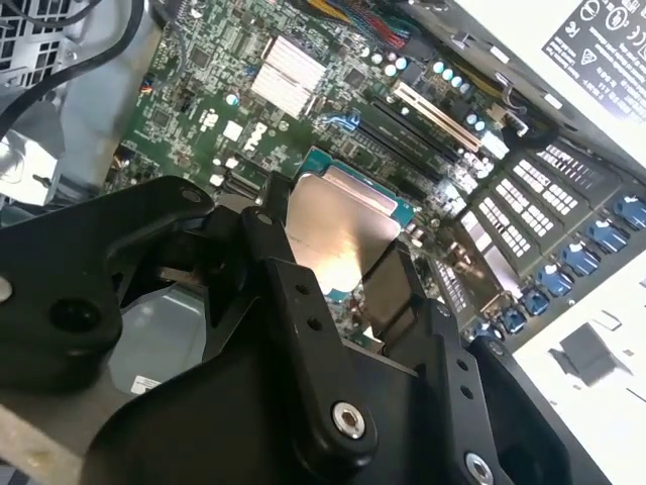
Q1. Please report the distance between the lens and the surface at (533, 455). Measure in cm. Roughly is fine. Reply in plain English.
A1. Estimated at 9 cm.

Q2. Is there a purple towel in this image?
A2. Nope.

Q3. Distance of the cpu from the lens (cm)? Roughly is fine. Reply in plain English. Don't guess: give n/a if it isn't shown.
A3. Around 15 cm.

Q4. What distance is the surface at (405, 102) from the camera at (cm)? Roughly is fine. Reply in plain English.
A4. 32 cm or so.

